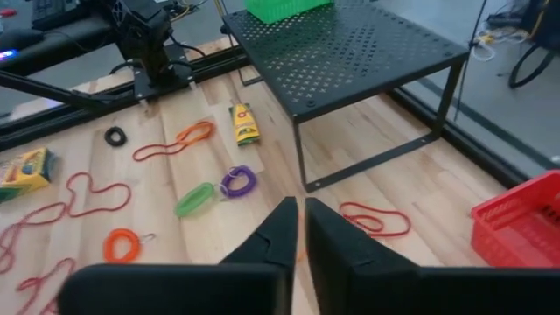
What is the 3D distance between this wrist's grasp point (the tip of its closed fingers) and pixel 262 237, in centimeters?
4.1

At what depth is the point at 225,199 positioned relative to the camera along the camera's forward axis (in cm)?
39.6

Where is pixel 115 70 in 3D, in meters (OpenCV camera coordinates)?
(-0.406, -0.224, 0.705)

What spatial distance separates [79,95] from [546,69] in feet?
8.04

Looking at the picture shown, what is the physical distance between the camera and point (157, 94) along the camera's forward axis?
58.3 cm

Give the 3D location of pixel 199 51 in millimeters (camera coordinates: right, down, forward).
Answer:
(-188, -258, 673)

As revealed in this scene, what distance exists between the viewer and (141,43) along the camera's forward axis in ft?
1.72

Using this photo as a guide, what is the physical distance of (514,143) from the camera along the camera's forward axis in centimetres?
142.6

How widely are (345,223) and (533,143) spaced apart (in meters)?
1.84

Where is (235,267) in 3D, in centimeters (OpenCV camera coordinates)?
(-0.5, 1.3, 3.5)

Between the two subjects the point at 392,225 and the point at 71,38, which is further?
the point at 71,38

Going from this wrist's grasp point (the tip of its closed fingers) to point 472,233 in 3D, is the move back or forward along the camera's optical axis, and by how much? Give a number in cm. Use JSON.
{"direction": "forward", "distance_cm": 18.0}

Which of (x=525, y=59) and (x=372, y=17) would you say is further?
(x=525, y=59)

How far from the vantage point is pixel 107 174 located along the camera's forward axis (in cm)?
46.6

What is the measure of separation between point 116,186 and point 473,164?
52.0cm

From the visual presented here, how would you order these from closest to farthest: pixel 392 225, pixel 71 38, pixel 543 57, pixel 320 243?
pixel 320 243, pixel 392 225, pixel 71 38, pixel 543 57

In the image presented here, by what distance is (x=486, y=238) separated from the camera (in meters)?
0.27

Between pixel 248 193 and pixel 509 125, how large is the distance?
1720 millimetres

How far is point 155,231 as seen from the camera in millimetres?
377

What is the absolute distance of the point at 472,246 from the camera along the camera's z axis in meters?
0.30

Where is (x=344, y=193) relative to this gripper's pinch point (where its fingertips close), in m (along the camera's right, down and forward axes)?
(0.077, 0.027, 0.265)

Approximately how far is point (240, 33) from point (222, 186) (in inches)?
9.26

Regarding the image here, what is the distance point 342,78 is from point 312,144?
0.15 meters

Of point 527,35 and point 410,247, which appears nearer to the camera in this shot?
point 410,247

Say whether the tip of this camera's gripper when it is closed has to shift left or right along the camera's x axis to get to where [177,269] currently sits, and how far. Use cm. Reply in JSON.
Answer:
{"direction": "left", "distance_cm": 2.3}

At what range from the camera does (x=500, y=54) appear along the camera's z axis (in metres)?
1.95

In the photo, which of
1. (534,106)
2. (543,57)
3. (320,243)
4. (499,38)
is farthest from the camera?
(499,38)
